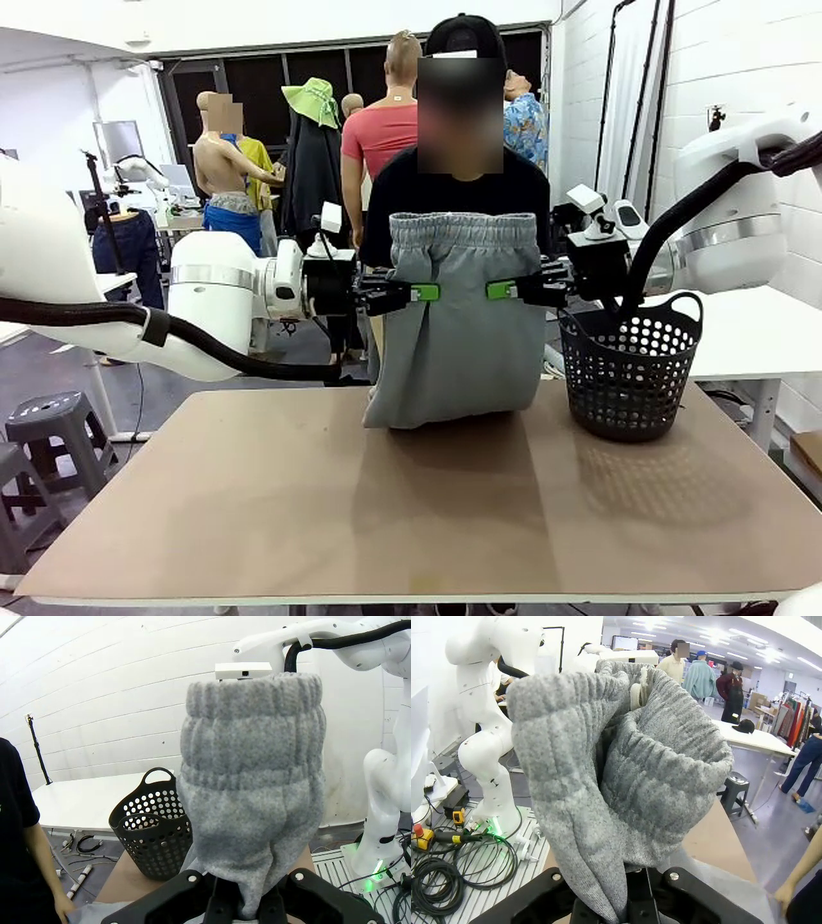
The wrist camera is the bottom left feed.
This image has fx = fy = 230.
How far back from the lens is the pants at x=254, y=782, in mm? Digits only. 76
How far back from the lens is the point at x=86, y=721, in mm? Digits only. 1766
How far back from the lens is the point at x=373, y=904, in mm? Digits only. 470
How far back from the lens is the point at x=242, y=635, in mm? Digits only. 1417
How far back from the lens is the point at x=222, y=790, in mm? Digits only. 78
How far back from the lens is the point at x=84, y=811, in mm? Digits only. 1055
